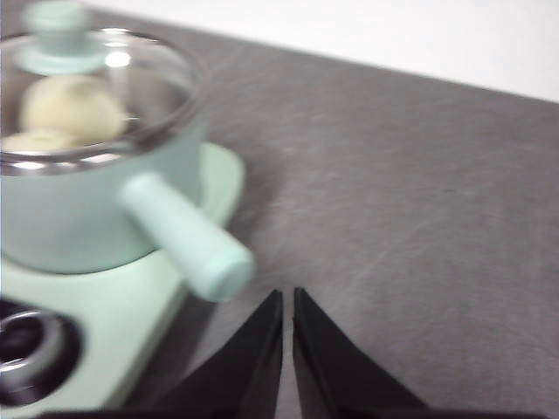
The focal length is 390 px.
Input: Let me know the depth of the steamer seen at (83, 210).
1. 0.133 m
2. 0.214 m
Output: 2
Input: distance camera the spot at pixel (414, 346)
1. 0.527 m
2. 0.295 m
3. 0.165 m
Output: 2
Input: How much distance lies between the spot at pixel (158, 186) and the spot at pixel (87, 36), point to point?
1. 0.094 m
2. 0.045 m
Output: 1
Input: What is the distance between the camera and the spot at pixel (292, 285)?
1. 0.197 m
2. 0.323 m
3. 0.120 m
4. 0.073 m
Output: 2
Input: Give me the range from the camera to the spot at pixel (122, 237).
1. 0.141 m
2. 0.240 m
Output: 2
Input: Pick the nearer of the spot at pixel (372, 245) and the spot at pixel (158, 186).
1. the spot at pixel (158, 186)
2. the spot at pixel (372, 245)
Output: 1
